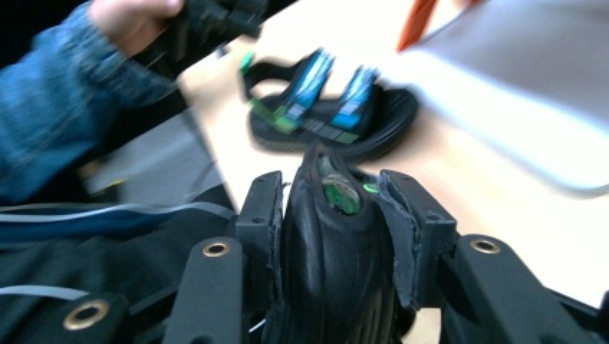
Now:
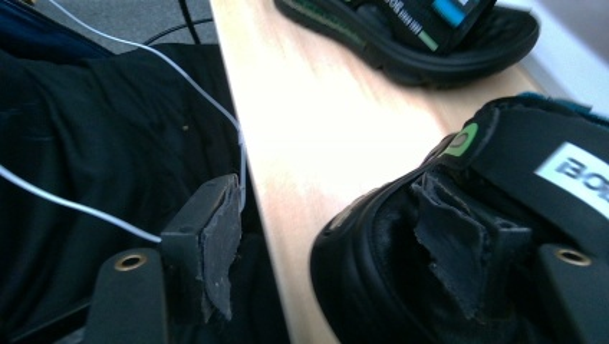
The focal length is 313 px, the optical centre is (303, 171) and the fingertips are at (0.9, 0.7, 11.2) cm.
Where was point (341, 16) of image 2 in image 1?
[293, 141]
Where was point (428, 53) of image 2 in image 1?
[349, 146]
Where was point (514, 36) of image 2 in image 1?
[405, 106]
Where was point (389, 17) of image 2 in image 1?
[316, 136]
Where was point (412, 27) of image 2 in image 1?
[329, 137]
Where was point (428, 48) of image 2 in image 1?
[345, 144]
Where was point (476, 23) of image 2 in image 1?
[375, 111]
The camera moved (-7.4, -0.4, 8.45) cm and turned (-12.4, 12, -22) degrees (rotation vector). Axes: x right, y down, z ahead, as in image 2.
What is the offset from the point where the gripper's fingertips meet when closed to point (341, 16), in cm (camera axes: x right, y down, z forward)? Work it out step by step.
Match in image 1: (293, 141)
Lens distortion: small
With the camera's turn undone = (293, 141) rotated by (12.4, -12, 22) degrees = (252, 55)
Parallax in x = 252 − 341 = -89 px
Pixels from centre = 252 − 303 = -51 px
Depth = (focal length × move right − pixels from centre × move ahead) ÷ parallax = (313 × (-7.4) − (-51) × 8.45) ÷ (-89) = (-2316.2 − (-430.95)) ÷ (-89) = -1885.25 ÷ (-89) = 21.2 cm
Right of the camera = (x − centre x) × depth ÷ focal length = (341 − 303) × 21.2 ÷ 313 = 2.6 cm
Down from the camera = (y − centre y) × depth ÷ focal length = (16 − 171) × 21.2 ÷ 313 = -10.5 cm
From the fingertips = (right, down, depth) − fingertips = (2.6, -10.5, 21.2) − (0.9, 0.7, 11.2) = (1.7, -11.2, 10.0) cm
Would the fingertips close on that exact spot? no
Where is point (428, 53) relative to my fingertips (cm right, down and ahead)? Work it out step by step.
Match in image 1: (349, 146)
Lens distortion: small
With the camera's turn undone = (349, 146) rotated by (12.4, -12, 22) degrees = (304, 85)
Parallax in x = 304 − 428 = -124 px
Pixels from centre = 304 − 303 = 1 px
Depth = (focal length × move right − pixels from centre × move ahead) ÷ parallax = (313 × (-7.4) − 1 × 8.45) ÷ (-124) = (-2316.2 − 8.45) ÷ (-124) = -2324.65 ÷ (-124) = 18.7 cm
Right of the camera = (x − centre x) × depth ÷ focal length = (428 − 303) × 18.7 ÷ 313 = 7.5 cm
Down from the camera = (y − centre y) × depth ÷ focal length = (53 − 171) × 18.7 ÷ 313 = -7.0 cm
From the fingertips = (right, down, depth) − fingertips = (7.5, -7.0, 18.7) − (0.9, 0.7, 11.2) = (6.6, -7.7, 7.5) cm
Would the fingertips close on that exact spot? no
